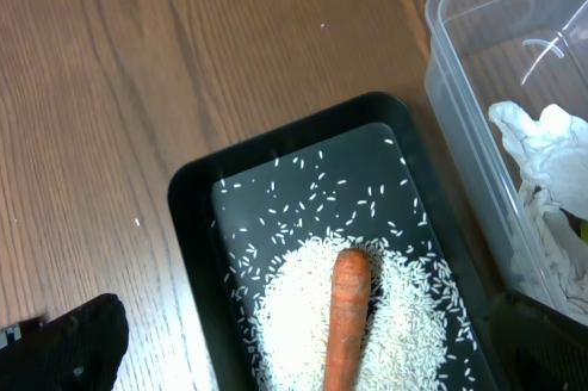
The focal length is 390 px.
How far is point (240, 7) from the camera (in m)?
0.35
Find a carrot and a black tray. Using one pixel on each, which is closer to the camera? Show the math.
Carrot: pixel (351, 290), depth ≈ 26.6 cm
Black tray: pixel (215, 208), depth ≈ 31.9 cm
Compare the depths: 26.6 < 31.9
Closer: carrot
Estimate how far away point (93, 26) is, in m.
0.37
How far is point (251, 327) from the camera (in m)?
0.30
